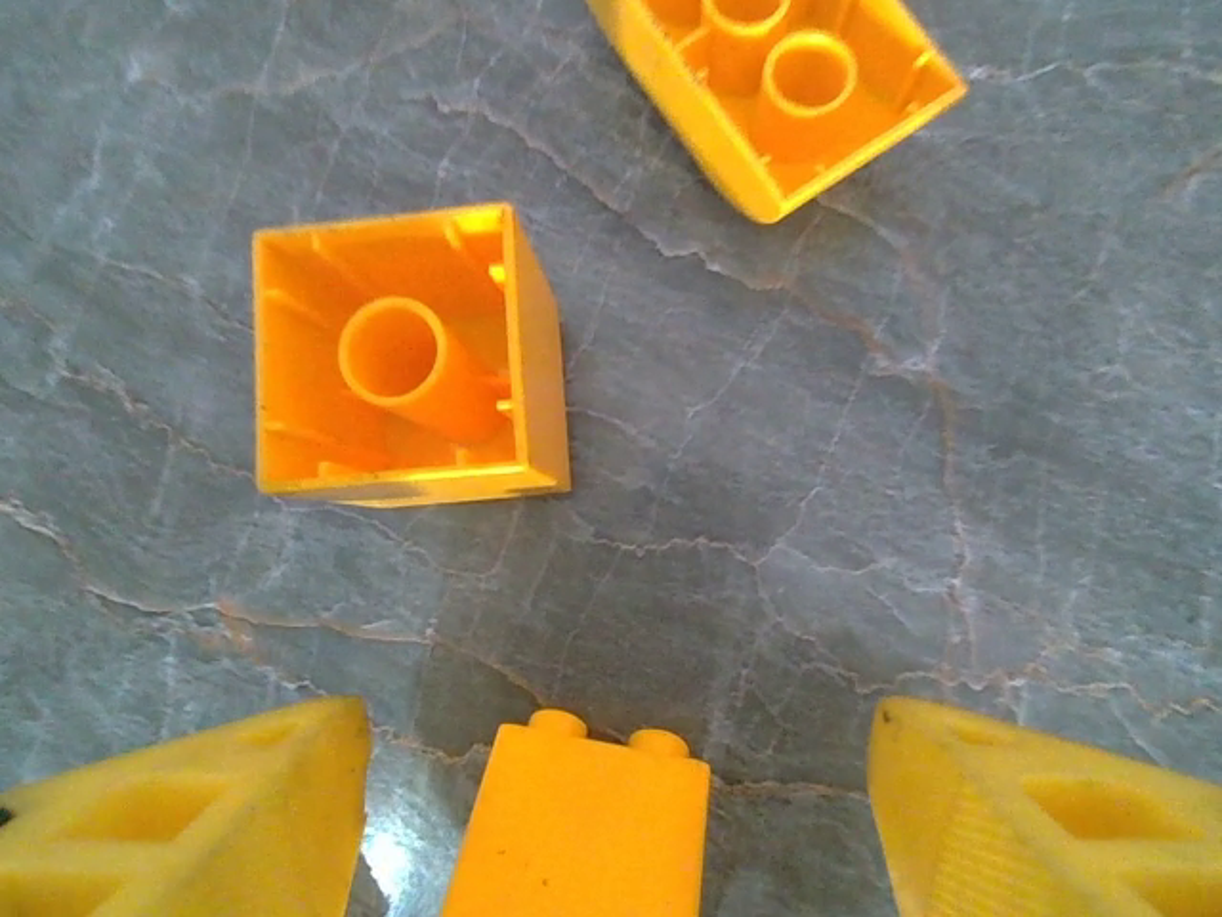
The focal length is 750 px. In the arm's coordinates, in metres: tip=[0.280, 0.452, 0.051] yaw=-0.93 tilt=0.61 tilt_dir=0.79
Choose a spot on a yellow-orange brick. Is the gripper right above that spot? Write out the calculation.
Yellow-orange brick: at (583, 833)
Going straight down, the gripper lands at: (638, 694)
Error right in the image: about -0.006 m
Error up in the image: about -0.014 m
Image right, in the arm's axes = (cos(yaw), sin(yaw)) = (cos(-0.93), sin(-0.93)) = (0.598, -0.802)
Image up, in the arm's axes = (-sin(yaw), cos(yaw)) = (0.802, 0.598)
Move = error right * image right + error up * image up = -0.006 * (0.598, -0.802) + (-0.014) * (0.802, 0.598) = (-0.015, -0.004) m
Goal = tip + move = (0.280, 0.452) + (-0.015, -0.004) = (0.265, 0.448) m
Distance to move = sqrt((-0.015)^2 + (-0.004)^2) = 0.016 m
Lined up (within 0.02 m)? 0.016 < 0.02, so yes
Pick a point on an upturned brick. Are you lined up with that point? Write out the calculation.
Upturned brick: at (407, 354)
Going straight down, the gripper lands at: (638, 694)
Error right in the image: about -0.027 m
Error up in the image: about 0.048 m
Image right, in the arm's axes = (cos(yaw), sin(yaw)) = (cos(-0.93), sin(-0.93)) = (0.598, -0.802)
Image up, in the arm's axes = (-sin(yaw), cos(yaw)) = (0.802, 0.598)
Move = error right * image right + error up * image up = -0.027 * (0.598, -0.802) + 0.048 * (0.802, 0.598) = (0.022, 0.050) m
Goal = tip + move = (0.280, 0.452) + (0.022, 0.050) = (0.302, 0.502) m
Distance to move = sqrt(0.022^2 + 0.050^2) = 0.055 m
Lined up (within 0.02 m)? 0.055 >= 0.02, so no
